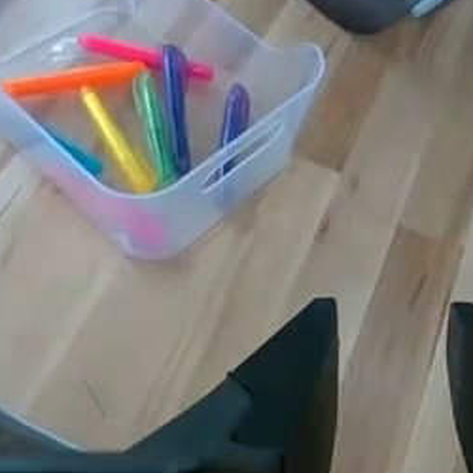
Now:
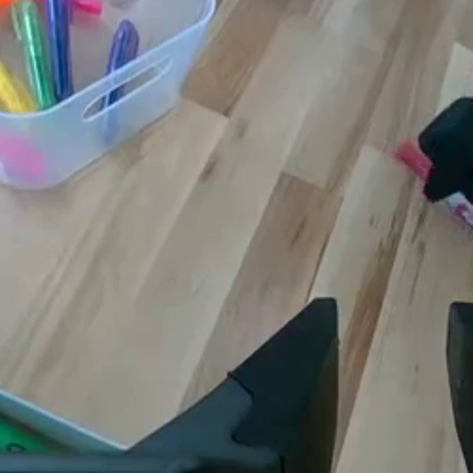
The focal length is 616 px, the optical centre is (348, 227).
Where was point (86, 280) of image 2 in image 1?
[209, 349]
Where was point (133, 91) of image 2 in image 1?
[247, 158]
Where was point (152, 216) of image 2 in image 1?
[270, 280]
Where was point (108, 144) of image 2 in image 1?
[225, 209]
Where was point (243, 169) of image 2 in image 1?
[358, 225]
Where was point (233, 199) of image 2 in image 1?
[350, 257]
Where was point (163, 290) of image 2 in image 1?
hidden
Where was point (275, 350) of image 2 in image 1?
on the gripper
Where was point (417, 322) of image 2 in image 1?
out of view
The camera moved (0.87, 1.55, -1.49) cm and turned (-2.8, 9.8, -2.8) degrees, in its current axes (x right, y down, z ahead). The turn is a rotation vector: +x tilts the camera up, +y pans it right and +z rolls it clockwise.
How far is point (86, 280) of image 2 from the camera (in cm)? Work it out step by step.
In image 1: (209, 349)
Lens distortion: small
Corrected for the turn = (209, 349) rotated by (2.8, -9.8, 2.8) degrees = (89, 314)
Shift in y = 314 - 280 = 34 px
Pixels from centre = 314 - 227 = 87 px
Depth = (focal length * move down - pixels from centre * move ahead) / shift = (616 * 1.55 - 87 * (-1.49)) / 34 = (954.8 - (-129.63)) / 34 = 1084.43 / 34 = 31.9 cm
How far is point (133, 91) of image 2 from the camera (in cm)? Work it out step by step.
In image 1: (247, 158)
Lens distortion: small
Corrected for the turn = (247, 158) rotated by (2.8, -9.8, 2.8) degrees = (138, 116)
Shift in y = 116 - 91 = 25 px
Pixels from centre = 116 - 227 = -111 px
Depth = (focal length * move down - pixels from centre * move ahead) / shift = (616 * 1.55 - (-111) * (-1.49)) / 25 = (954.8 - 165.39) / 25 = 789.41 / 25 = 31.6 cm
